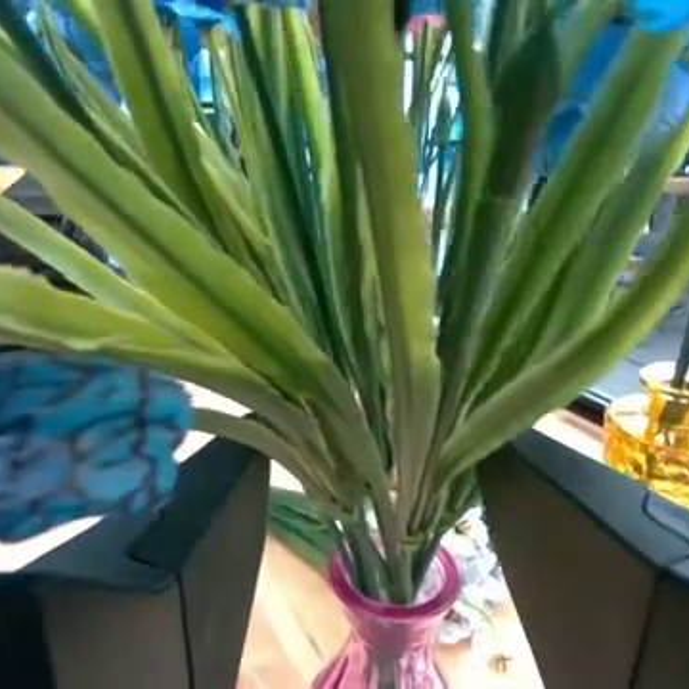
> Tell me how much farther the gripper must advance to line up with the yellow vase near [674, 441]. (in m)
Around 0.19 meters to go.
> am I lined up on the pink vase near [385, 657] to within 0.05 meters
No.
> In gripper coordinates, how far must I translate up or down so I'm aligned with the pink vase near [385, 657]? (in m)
Move 0.08 meters down.
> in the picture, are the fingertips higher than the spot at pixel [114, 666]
Yes.
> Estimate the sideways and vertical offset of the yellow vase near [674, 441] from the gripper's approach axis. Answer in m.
Go 0.17 meters right and 0.11 meters down.
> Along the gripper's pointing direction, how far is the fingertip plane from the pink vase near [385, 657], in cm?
3 centimeters.
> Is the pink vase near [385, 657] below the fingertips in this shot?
Yes.
